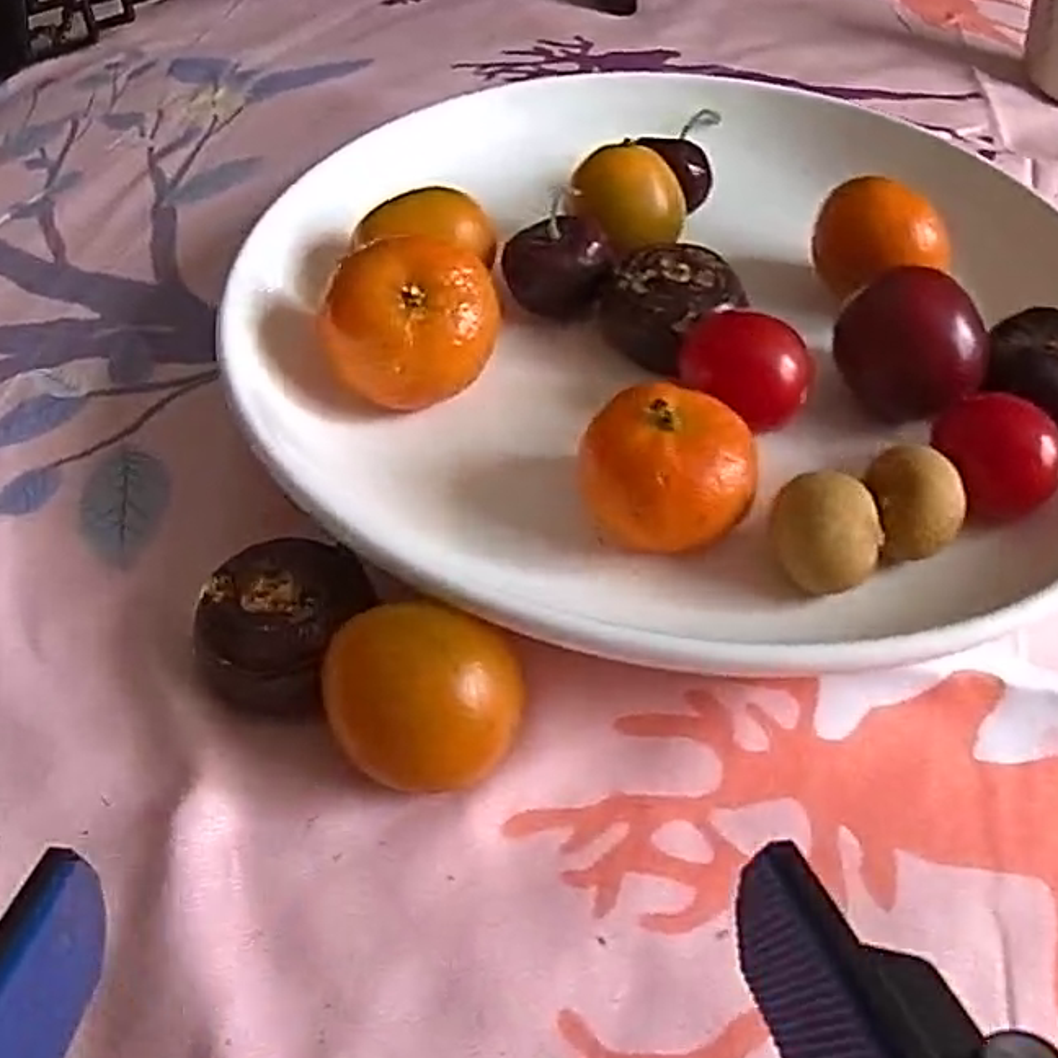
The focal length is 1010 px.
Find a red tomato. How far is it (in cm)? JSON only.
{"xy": [998, 441], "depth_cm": 19.8}
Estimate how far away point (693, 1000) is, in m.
0.16
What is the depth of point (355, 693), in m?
0.18
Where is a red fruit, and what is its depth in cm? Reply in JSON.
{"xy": [908, 345], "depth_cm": 21.6}
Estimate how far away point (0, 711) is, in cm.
21.7
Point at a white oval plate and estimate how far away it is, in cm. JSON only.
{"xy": [462, 493], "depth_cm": 23.5}
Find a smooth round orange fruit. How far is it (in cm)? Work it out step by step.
Location: (418, 676)
Endpoints: (322, 697), (524, 697)
Size in pixels = 524 − 322 = 202 px
Actual size ≈ 3.7 cm
Depth = focal length × actual size / size in pixels = 1010 × 3.7 / 202 = 18.5 cm
